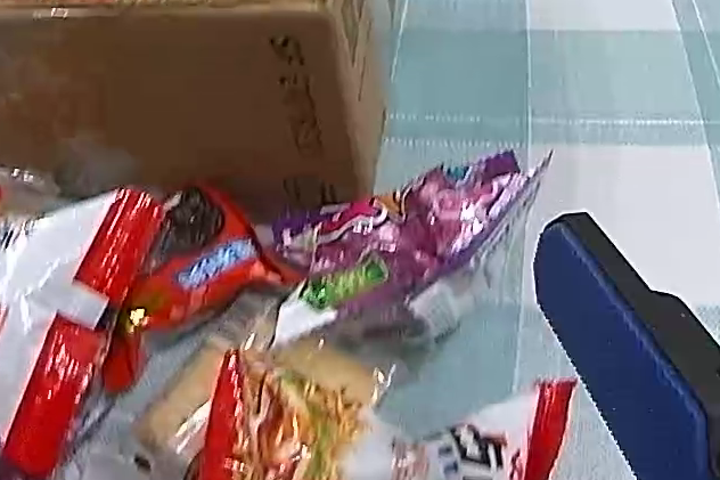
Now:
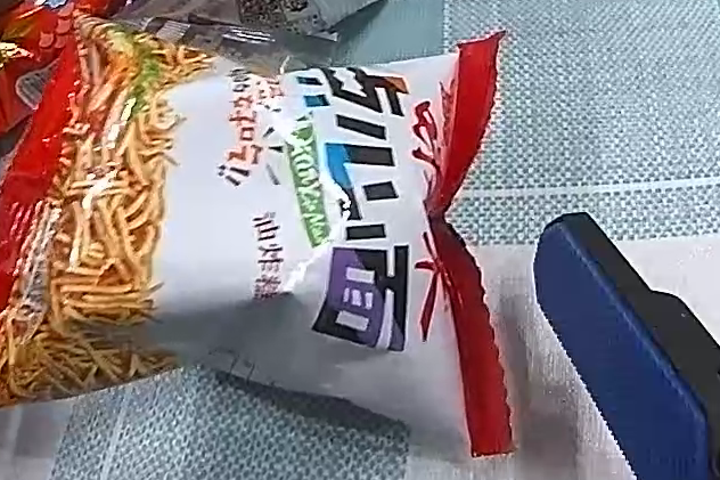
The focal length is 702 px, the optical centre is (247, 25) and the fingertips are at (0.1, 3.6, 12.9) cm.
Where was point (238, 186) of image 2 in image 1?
out of view
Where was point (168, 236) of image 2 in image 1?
out of view
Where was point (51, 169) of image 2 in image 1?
out of view
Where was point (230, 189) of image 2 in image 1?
out of view
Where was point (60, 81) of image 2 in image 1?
[220, 393]
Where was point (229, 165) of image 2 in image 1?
out of view
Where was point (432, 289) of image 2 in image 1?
out of view
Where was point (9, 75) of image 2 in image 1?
[138, 338]
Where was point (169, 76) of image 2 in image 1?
[337, 437]
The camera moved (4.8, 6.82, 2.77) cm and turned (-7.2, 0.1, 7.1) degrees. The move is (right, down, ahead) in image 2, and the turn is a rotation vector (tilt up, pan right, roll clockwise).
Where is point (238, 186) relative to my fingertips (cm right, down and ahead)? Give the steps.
Same point in image 1: out of view, so can't triangulate
Estimated depth ≈ 11.3 cm
Right of the camera = (x − centre x) × depth ÷ focal length = (238 − 247) × 11.3 ÷ 702 = -0.1 cm
Down from the camera = (y − centre y) × depth ÷ focal length = (186 − 25) × 11.3 ÷ 702 = 2.6 cm
Offset = (right, down, depth) − fingertips = (-0.1, 2.6, 11.3) − (0.1, 3.6, 12.9) = (-0.2, -1.0, -1.6) cm
Would the fingertips close on that exact spot? maybe
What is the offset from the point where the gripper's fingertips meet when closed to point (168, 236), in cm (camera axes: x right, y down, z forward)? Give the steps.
Same point in image 1: out of view, so can't triangulate
Estimated depth ≈ 11.0 cm
Right of the camera = (x − centre x) × depth ÷ focal length = (168 − 247) × 11.0 ÷ 702 = -1.2 cm
Down from the camera = (y − centre y) × depth ÷ focal length = (236 − 25) × 11.0 ÷ 702 = 3.3 cm
Offset = (right, down, depth) − fingertips = (-1.2, 3.3, 11.0) − (0.1, 3.6, 12.9) = (-1.3, -0.3, -1.9) cm
Would the fingertips close on that exact spot? yes
